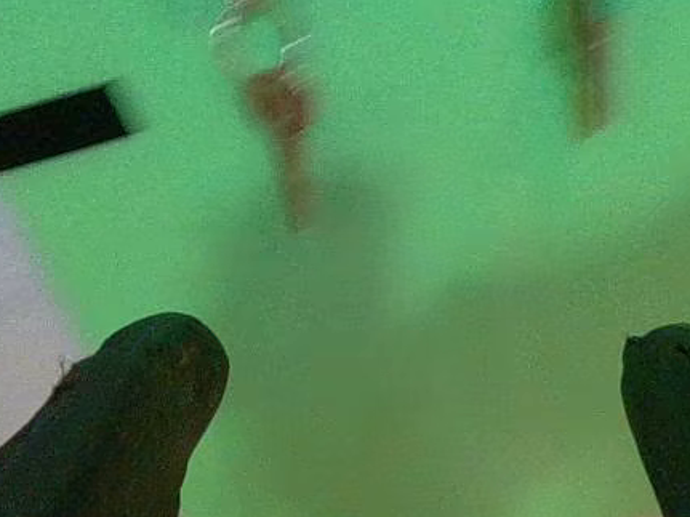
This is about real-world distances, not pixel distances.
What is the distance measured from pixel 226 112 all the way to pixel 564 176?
10.8 centimetres

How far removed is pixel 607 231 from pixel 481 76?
0.236ft

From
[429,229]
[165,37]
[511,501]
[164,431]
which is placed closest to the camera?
[164,431]

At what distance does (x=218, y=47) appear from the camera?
0.188 meters

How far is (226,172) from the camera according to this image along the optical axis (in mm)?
206

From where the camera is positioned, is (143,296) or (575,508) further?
(575,508)

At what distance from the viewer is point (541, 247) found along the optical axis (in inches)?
8.81

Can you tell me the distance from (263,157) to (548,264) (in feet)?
0.343

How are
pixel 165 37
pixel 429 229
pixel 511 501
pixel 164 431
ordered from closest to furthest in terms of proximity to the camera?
pixel 164 431 → pixel 165 37 → pixel 429 229 → pixel 511 501

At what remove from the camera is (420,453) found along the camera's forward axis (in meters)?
0.269

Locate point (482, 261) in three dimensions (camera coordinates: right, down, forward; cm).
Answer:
(4.8, 0.1, 22.5)

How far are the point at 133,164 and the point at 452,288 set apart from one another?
0.113m

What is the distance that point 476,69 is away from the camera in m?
0.194

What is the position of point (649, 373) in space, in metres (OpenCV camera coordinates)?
(0.044, 0.016, 0.091)

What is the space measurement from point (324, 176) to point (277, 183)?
0.58 inches

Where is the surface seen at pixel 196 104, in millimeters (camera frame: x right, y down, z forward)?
(-43, -45, 195)

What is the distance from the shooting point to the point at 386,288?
0.751ft

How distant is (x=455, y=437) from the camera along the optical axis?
26.5cm

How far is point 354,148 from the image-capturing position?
0.669 feet

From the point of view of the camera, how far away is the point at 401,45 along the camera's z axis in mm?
190

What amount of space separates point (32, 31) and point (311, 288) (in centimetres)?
11.2

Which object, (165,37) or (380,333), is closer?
(165,37)
